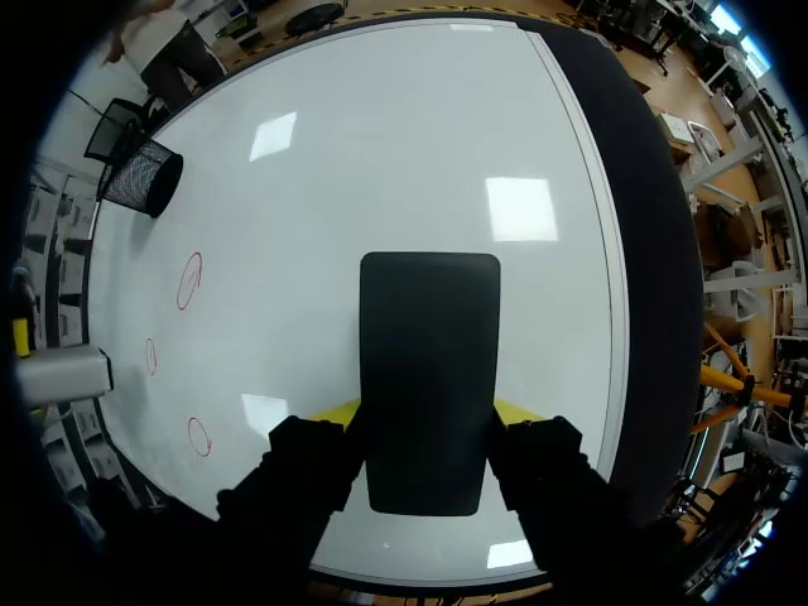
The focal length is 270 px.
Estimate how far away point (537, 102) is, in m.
0.153
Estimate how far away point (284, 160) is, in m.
0.167
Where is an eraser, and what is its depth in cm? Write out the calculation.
Pixel: (428, 366)
Opposite edges: (360, 382), (494, 386)
Apparent size = √((494 − 360)² + (386 − 382)²) = 134 px
Real size ≈ 4.7 cm
Depth = focal length × real size ÷ apparent size = 270 × 4.7 ÷ 134 = 9.5 cm
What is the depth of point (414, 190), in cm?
15.8
